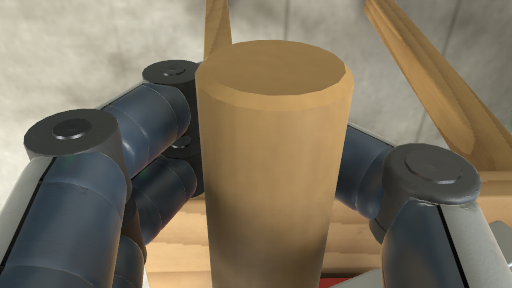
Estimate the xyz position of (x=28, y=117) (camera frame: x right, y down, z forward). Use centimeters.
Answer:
(-45.9, -5.3, 76.6)

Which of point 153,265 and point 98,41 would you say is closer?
point 153,265

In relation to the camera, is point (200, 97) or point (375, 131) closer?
point (200, 97)

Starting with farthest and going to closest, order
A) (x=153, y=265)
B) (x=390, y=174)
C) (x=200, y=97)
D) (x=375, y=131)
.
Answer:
(x=375, y=131) → (x=153, y=265) → (x=390, y=174) → (x=200, y=97)

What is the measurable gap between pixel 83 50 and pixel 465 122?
2.076ft

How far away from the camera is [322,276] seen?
0.249 m

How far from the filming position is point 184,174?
10.7cm

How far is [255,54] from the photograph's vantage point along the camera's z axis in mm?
65

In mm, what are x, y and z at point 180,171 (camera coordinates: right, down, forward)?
(-21, 8, 106)

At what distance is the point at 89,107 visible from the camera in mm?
759

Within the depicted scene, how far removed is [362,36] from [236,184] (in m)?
0.698

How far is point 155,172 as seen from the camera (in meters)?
0.102

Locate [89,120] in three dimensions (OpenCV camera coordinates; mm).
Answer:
(-34, -5, 78)

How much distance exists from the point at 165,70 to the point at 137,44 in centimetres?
64.1

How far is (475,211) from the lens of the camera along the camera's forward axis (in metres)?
0.074

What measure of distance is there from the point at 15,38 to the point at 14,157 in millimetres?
277

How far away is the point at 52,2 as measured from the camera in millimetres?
644

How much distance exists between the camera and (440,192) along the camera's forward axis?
7.7cm

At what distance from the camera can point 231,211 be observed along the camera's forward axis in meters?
0.066

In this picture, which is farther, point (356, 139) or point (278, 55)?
point (356, 139)

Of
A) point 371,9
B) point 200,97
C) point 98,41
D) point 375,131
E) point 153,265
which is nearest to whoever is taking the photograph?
point 200,97

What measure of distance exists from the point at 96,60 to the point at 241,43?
0.713m

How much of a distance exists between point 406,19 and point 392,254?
54.4cm
